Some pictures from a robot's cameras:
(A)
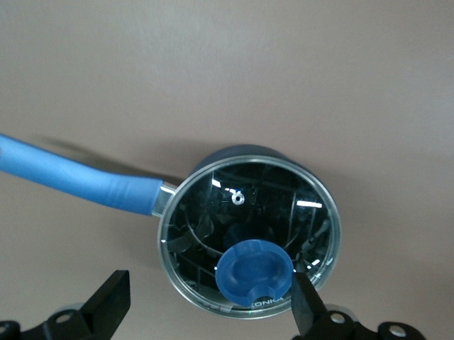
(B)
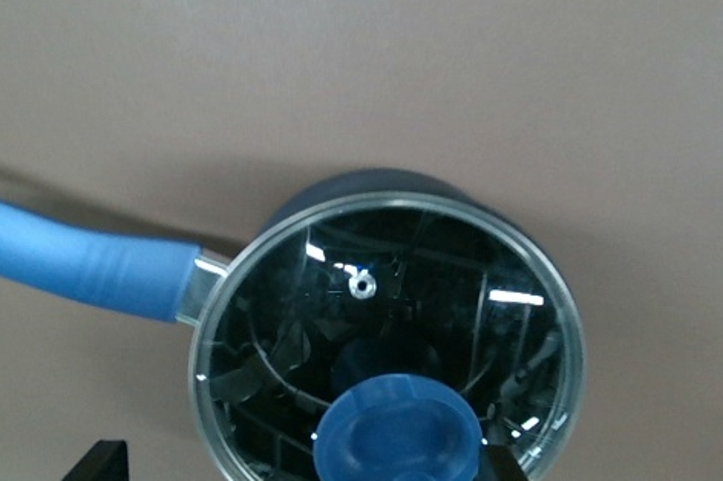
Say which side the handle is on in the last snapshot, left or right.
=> Left
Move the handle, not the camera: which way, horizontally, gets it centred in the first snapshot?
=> Right
